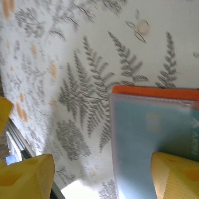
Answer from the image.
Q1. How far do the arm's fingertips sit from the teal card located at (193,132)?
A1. 5.0 cm

